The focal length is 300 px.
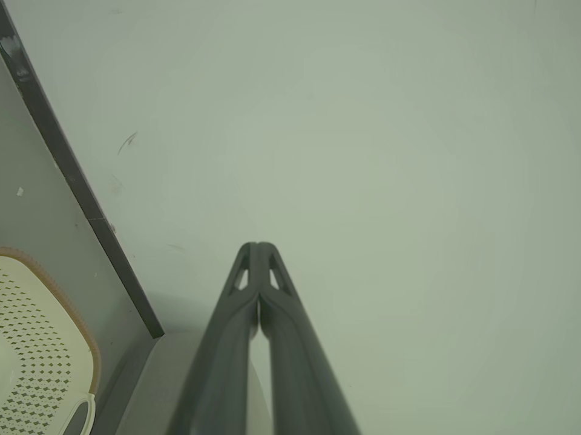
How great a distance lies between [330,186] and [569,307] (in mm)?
546

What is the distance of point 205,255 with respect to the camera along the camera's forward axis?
2.008 ft

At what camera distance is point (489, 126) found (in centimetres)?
45.2

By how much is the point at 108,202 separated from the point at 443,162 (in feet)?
2.017

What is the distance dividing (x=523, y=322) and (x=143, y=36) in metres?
0.888

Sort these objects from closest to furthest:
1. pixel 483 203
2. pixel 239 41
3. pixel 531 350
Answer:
pixel 239 41 → pixel 483 203 → pixel 531 350

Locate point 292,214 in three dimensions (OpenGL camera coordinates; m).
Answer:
(0.002, 0.006, -0.551)

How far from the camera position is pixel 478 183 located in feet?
1.644

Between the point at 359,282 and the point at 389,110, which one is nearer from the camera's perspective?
the point at 389,110

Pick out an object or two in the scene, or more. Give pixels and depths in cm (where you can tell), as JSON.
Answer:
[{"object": "white wall", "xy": [420, 181], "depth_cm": 50.2}, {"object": "black skirting board", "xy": [57, 145]}]

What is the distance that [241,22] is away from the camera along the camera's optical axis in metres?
0.411

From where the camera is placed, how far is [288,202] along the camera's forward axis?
0.539 meters

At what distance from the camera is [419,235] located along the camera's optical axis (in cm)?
55.2

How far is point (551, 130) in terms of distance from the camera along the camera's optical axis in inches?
17.60

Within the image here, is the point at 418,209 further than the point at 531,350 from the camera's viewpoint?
No

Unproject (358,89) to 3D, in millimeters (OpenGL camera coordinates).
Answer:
(100, 189, -439)

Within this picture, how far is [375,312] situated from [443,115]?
41.5 centimetres

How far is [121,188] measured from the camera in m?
0.551
